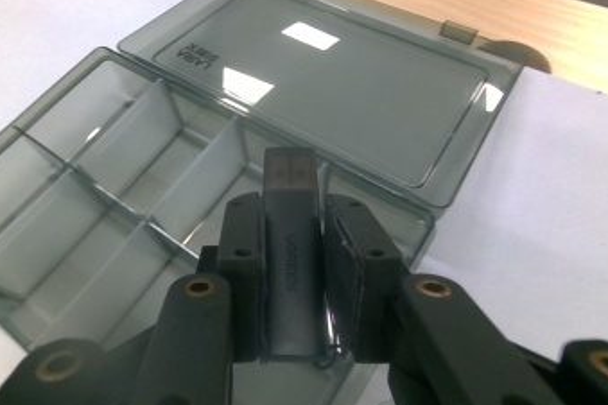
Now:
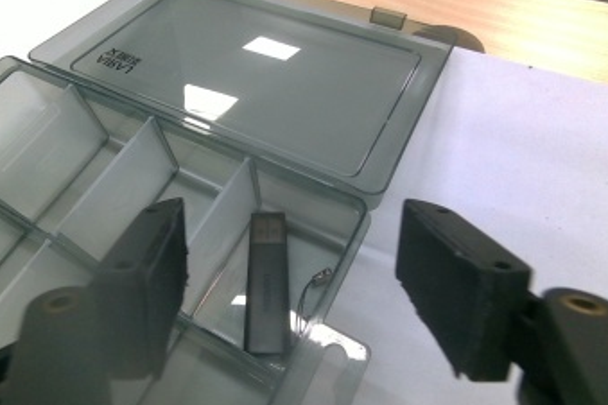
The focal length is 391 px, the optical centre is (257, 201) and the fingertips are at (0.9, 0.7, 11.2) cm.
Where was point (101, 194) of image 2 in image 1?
[187, 184]
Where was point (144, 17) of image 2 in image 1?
[219, 14]
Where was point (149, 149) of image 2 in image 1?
[229, 146]
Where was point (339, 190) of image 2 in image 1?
[407, 201]
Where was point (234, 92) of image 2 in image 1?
[304, 94]
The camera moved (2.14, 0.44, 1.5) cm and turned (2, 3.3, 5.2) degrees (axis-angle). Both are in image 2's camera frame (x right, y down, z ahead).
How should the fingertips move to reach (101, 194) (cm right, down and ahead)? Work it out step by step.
Same point in image 1: (187, 184)
Lens distortion: small
With the camera's turn undone = (187, 184) rotated by (-2, -3.3, -5.2) degrees = (163, 205)
Shift in x = 163 − 101 = 62 px
Pixels from centre = 163 − 257 = -94 px
Depth = (focal length × move right − pixels from centre × move ahead) ÷ shift = (391 × 2.14 − (-94) × 1.5) ÷ 62 = (836.74 − (-141)) ÷ 62 = 977.74 ÷ 62 = 15.8 cm
Right of the camera = (x − centre x) × depth ÷ focal length = (101 − 257) × 15.8 ÷ 391 = -6.3 cm
Down from the camera = (y − centre y) × depth ÷ focal length = (194 − 201) × 15.8 ÷ 391 = -0.3 cm
From the fingertips = (right, down, depth) − fingertips = (-6.3, -0.3, 15.8) − (0.9, 0.7, 11.2) = (-7.2, -1.0, 4.6) cm
Is that point where the fingertips would close? no
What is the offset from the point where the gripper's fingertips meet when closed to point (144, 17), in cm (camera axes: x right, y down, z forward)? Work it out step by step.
Same point in image 1: (219, 14)
Lens distortion: small
With the camera's turn undone = (219, 14) rotated by (-2, -3.3, -5.2) degrees = (181, 34)
Shift in x = 181 − 144 = 37 px
Pixels from centre = 181 − 257 = -76 px
Depth = (focal length × move right − pixels from centre × move ahead) ÷ shift = (391 × 2.14 − (-76) × 1.5) ÷ 37 = (836.74 − (-114)) ÷ 37 = 950.74 ÷ 37 = 25.7 cm
Right of the camera = (x − centre x) × depth ÷ focal length = (144 − 257) × 25.7 ÷ 391 = -7.4 cm
Down from the camera = (y − centre y) × depth ÷ focal length = (17 − 201) × 25.7 ÷ 391 = -12.1 cm
From the fingertips = (right, down, depth) − fingertips = (-7.4, -12.1, 25.7) − (0.9, 0.7, 11.2) = (-8.3, -12.8, 14.5) cm
Is that point where the fingertips would close? no
